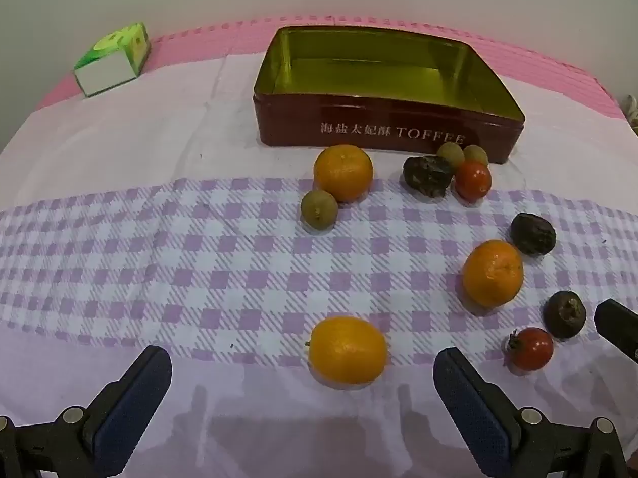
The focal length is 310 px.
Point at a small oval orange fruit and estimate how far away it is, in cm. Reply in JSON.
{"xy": [346, 347], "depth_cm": 14.2}
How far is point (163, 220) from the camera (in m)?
0.22
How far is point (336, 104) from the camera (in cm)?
20.7
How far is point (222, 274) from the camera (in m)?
0.20
